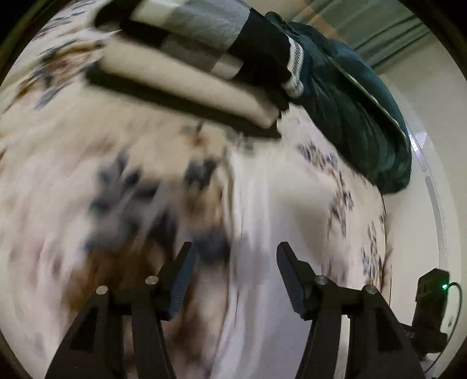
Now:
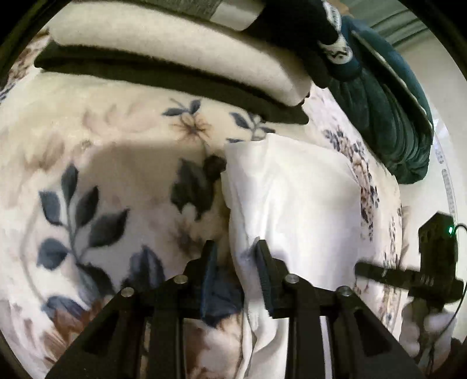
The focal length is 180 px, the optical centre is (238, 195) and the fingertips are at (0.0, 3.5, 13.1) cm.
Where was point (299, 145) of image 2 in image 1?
[273, 158]
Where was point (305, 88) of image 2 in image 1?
[273, 115]
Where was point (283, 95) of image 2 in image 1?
[257, 120]
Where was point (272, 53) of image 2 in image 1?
[248, 91]
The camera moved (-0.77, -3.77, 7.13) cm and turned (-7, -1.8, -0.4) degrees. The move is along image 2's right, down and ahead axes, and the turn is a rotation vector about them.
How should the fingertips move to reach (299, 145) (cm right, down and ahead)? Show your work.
In image 1: (273, 158)
Lens distortion: too large to triangulate
Depth ≈ 17.0 cm
Right of the camera ≈ 6.2 cm
Down from the camera ≈ -5.1 cm
From the fingertips = (right, down, depth) - fingertips = (6.2, -5.1, 17.0) - (0.0, 3.5, 13.1) = (6.2, -8.6, 3.9) cm
Between the fingers? no
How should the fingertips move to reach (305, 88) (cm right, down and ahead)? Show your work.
In image 1: (273, 115)
Lens distortion: too large to triangulate
Depth ≈ 14.8 cm
Right of the camera ≈ 6.7 cm
Down from the camera ≈ -10.7 cm
From the fingertips = (right, down, depth) - fingertips = (6.7, -10.7, 14.8) - (0.0, 3.5, 13.1) = (6.7, -14.2, 1.7) cm
Between the fingers? no
